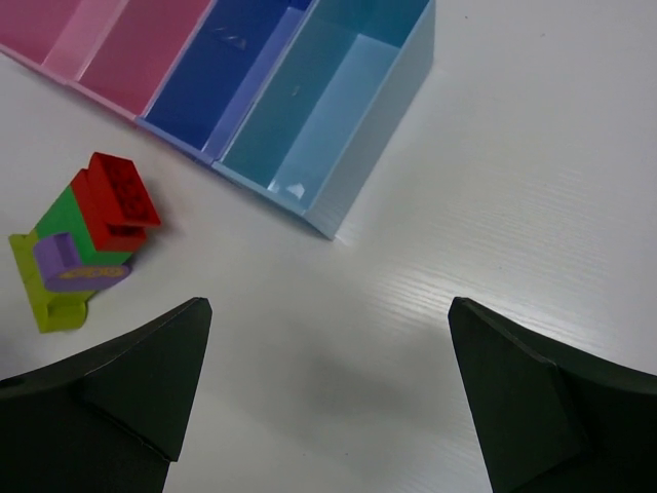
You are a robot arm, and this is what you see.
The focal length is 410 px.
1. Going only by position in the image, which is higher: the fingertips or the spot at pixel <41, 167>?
the spot at pixel <41, 167>
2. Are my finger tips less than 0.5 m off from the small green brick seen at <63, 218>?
yep
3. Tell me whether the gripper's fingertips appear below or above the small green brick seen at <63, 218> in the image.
below
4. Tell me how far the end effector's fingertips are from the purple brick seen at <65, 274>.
0.248 m
